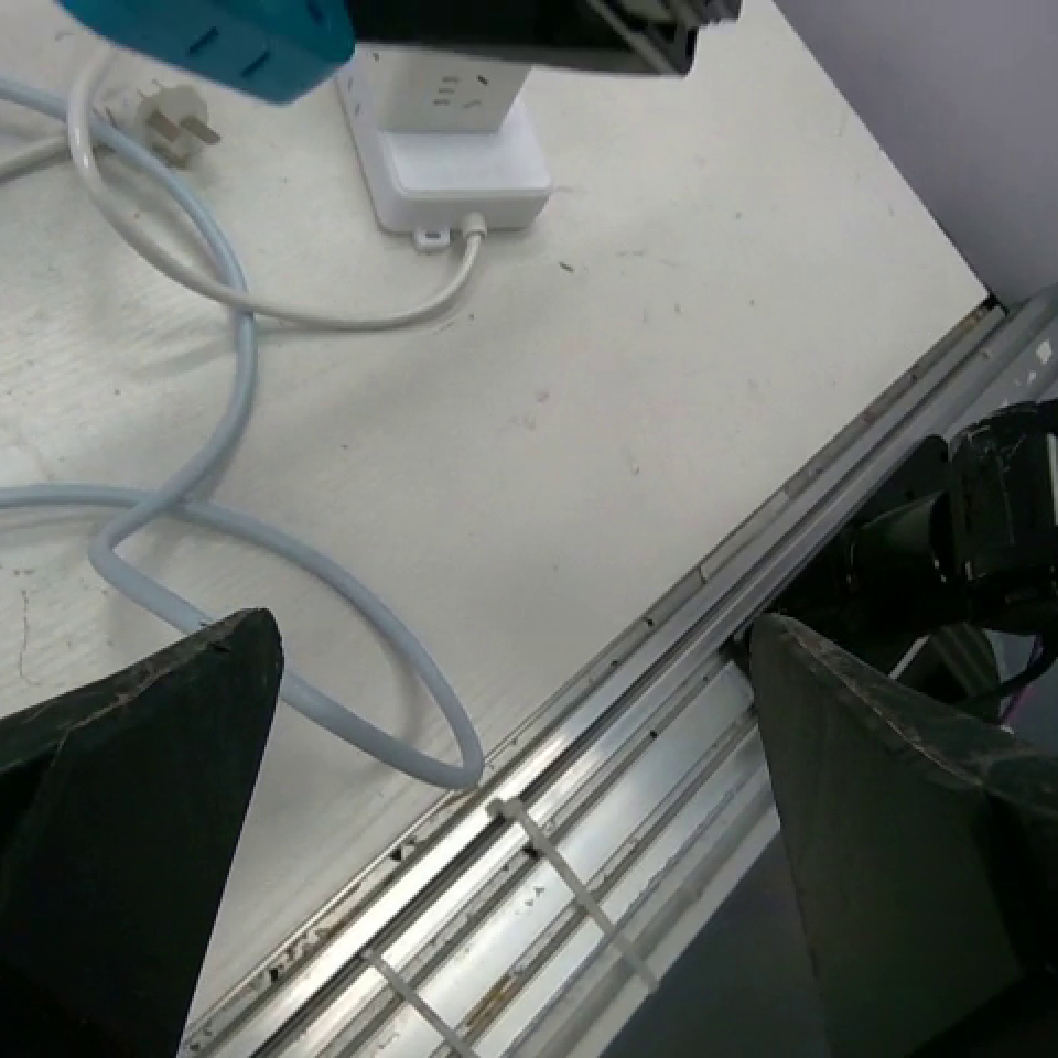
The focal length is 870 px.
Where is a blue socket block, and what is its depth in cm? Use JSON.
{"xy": [267, 49], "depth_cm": 15.2}
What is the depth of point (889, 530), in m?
0.410
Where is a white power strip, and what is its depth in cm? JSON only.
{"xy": [439, 122], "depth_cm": 37.0}
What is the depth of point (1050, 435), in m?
0.324
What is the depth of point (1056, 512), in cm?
31.7
